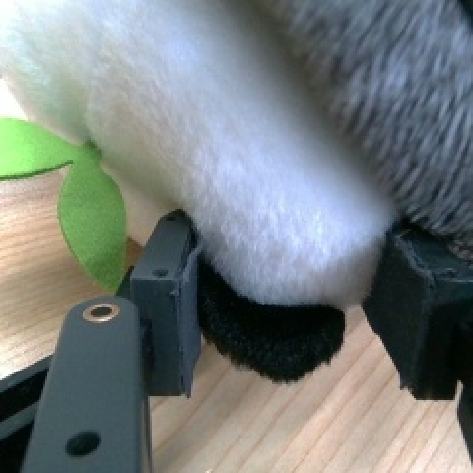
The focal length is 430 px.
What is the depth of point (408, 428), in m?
0.139
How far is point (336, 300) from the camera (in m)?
0.095
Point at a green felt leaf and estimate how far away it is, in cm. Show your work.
Pixel: (91, 203)
Edges: (92, 158), (92, 274)
Size in pixels = 274 - 158 = 116 px
Actual size ≈ 2.9 cm
Distance from the camera = focal length · actual size / size in pixels = 430 · 2.9 / 116 = 10.8 cm
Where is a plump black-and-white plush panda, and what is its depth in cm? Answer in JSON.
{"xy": [312, 121], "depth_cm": 8.9}
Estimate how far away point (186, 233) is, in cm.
9.0
